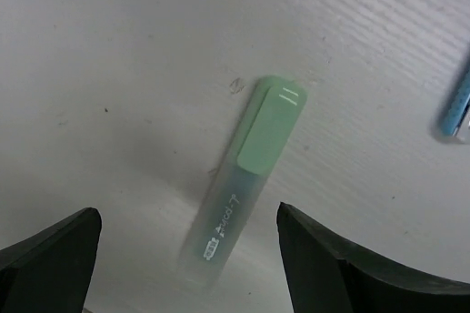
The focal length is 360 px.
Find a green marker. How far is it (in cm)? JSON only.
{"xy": [276, 103], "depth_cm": 16.7}
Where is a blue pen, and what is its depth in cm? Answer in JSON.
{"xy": [465, 123], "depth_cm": 16.6}
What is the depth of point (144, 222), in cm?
20.1
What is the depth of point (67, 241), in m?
0.114
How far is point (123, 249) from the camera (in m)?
0.207
